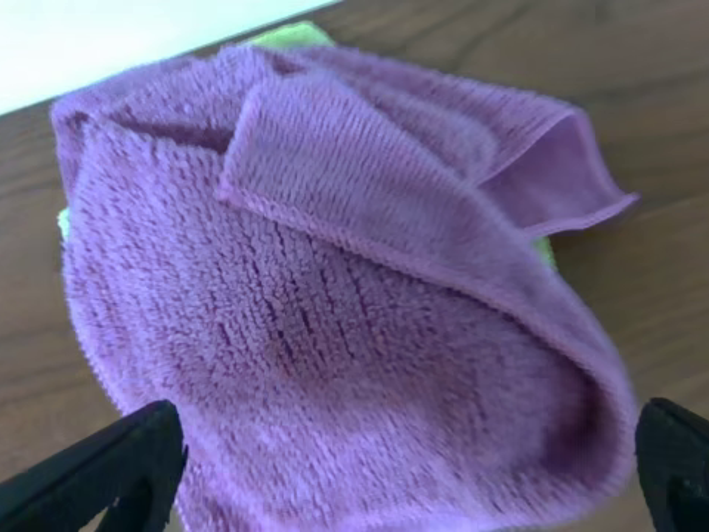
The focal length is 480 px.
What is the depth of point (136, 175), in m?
0.137
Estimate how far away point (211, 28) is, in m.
0.258
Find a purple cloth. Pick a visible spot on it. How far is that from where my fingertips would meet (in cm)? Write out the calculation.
Where the fingertips would meet: pixel (400, 440), depth ≈ 9.5 cm
Purple cloth: pixel (319, 189), depth ≈ 13.4 cm
Forward = object depth − fingertip depth = 13.4 − 9.5 = 3.9 cm
Right of the fingertips ≈ -2.3 cm
Down from the fingertips ≈ -5.6 cm
Total distance = √(forward² + right² + down²) = √(3.9² + (-2.3)² + (-5.6)²) = 7.2 cm
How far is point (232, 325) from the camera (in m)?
0.136
